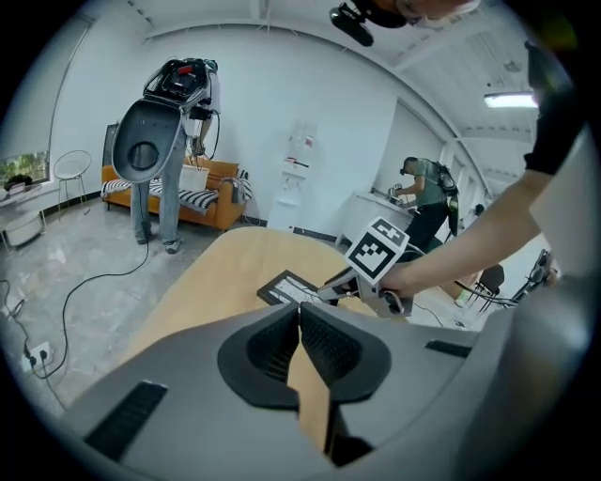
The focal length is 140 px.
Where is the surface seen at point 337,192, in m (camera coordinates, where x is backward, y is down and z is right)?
(-1.724, -0.574, 0.492)

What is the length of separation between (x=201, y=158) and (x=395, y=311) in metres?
1.85

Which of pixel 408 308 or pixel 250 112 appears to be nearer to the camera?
pixel 408 308

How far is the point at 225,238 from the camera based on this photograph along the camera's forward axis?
1.412ft

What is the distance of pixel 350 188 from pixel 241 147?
1407 mm

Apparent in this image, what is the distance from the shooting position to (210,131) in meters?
1.21

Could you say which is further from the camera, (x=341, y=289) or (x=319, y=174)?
(x=319, y=174)

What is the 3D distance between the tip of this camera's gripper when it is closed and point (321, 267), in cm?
35.0

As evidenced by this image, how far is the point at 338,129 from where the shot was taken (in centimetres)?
140.6

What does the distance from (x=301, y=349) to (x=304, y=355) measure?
0.034 ft

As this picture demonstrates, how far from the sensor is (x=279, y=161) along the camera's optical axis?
1.49 meters

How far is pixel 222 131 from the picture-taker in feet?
4.07

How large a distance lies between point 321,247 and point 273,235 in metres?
0.21

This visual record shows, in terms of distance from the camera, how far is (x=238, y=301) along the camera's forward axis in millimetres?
243

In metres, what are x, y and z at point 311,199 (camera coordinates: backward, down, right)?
(-1.723, -0.467, 0.154)

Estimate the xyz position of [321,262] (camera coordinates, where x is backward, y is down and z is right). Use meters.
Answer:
(-0.479, 0.088, 0.078)

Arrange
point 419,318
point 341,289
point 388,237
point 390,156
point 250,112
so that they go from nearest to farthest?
point 388,237
point 341,289
point 419,318
point 250,112
point 390,156

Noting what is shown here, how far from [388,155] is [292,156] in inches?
58.17

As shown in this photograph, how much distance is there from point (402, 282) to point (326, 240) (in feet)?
5.92

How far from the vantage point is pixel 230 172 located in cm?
128.5

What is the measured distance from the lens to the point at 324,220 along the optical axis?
6.104 ft

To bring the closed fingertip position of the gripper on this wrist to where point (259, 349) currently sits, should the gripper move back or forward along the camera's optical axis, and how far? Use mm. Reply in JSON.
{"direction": "back", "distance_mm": 41}

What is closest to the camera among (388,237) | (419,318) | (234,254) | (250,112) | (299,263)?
(388,237)

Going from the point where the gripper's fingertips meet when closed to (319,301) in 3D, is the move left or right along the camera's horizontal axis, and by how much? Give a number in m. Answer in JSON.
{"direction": "right", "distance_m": 0.038}

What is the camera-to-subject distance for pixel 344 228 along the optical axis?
187.1cm

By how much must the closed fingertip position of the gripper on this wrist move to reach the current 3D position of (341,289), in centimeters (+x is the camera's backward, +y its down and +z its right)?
(-13.6, 4.4, 7.0)

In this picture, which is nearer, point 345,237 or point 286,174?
point 286,174
